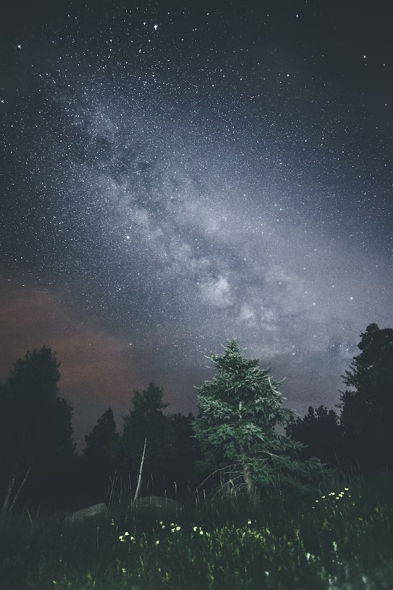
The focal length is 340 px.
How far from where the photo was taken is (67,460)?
27000mm

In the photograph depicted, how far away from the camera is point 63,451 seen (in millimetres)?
24500

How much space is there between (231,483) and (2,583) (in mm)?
10593

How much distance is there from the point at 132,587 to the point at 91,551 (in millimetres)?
2044

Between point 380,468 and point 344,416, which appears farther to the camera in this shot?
point 344,416

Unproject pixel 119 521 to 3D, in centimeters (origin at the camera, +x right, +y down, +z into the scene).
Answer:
(-156, 457, 686)

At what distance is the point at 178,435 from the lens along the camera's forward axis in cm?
5400

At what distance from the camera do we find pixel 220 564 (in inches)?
152

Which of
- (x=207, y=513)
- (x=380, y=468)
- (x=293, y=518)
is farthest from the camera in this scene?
(x=380, y=468)

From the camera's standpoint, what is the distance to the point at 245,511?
21.9 ft

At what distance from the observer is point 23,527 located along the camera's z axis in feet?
21.9

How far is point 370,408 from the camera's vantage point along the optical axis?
2827 cm

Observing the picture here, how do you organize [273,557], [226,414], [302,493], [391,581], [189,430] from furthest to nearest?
[189,430] > [226,414] > [302,493] > [273,557] > [391,581]

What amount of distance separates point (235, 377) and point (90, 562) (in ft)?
32.2

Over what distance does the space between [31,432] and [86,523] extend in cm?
1871

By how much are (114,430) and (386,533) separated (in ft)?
207

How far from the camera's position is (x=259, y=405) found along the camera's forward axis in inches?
522

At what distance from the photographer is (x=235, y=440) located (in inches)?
512

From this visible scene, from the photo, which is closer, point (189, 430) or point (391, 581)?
point (391, 581)

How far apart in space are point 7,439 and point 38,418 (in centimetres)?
209

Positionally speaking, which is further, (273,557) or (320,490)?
(320,490)

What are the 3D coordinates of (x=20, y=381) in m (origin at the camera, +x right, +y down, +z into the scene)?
(-12.26, 6.03, 23.70)

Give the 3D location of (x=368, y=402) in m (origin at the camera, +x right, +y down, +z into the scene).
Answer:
(14.56, 9.04, 28.70)
